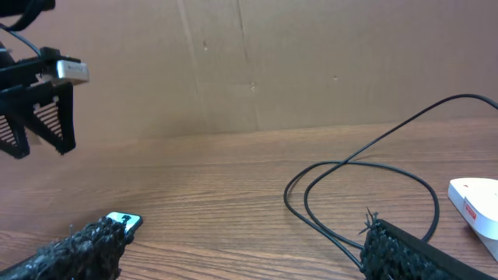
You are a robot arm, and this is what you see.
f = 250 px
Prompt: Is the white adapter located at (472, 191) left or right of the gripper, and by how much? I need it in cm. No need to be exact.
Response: 26 right

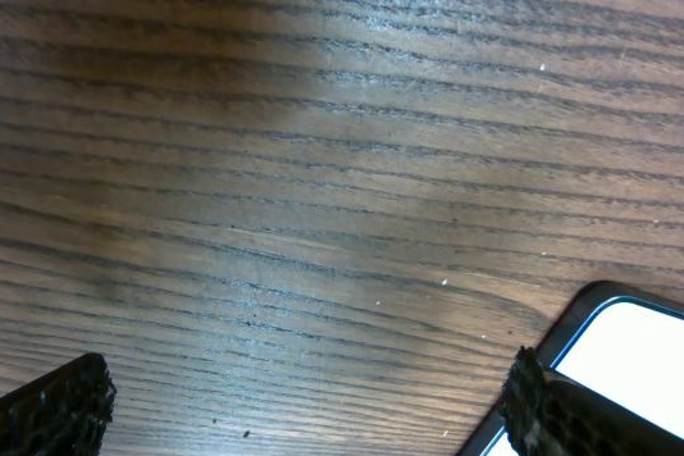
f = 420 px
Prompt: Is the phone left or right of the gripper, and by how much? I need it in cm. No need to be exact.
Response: 10 right

